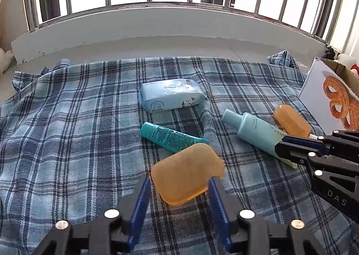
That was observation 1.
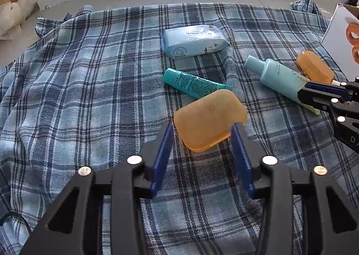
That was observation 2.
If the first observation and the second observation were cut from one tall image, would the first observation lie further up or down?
up
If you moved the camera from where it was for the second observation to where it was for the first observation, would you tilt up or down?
up
